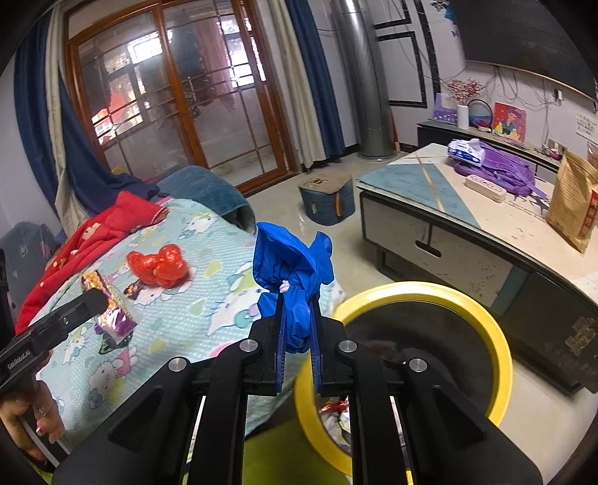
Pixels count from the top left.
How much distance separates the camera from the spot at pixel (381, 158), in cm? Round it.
211cm.

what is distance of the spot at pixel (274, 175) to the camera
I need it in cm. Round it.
220cm.

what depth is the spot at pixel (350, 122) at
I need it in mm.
The camera is 2173mm from the spot at pixel (350, 122).

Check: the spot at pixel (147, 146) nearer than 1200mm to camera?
no

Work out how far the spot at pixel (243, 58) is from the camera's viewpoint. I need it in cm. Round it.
Its depth is about 153cm.

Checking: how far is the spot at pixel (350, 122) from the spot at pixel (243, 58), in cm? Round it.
Approximately 130cm.

